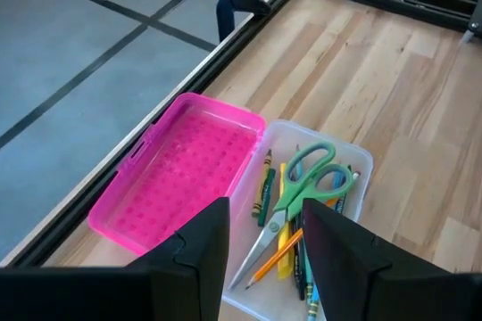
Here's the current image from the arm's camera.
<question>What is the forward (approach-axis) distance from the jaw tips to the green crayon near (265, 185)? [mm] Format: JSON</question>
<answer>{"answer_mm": 232}</answer>
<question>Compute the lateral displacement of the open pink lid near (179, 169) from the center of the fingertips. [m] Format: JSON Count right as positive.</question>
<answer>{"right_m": -0.096}</answer>
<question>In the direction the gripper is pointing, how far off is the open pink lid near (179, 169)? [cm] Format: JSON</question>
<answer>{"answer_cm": 25.8}</answer>
